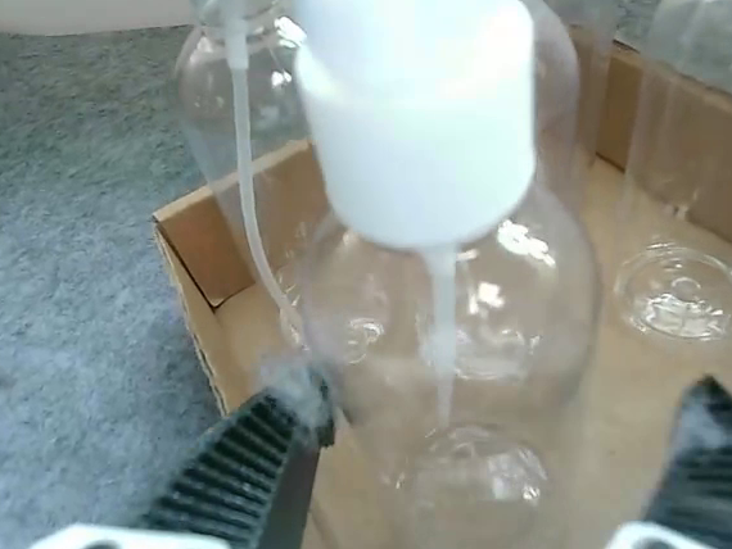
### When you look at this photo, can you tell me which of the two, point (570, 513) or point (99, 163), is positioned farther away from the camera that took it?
point (99, 163)

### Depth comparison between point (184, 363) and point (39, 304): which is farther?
point (39, 304)

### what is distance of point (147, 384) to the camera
18.5 cm

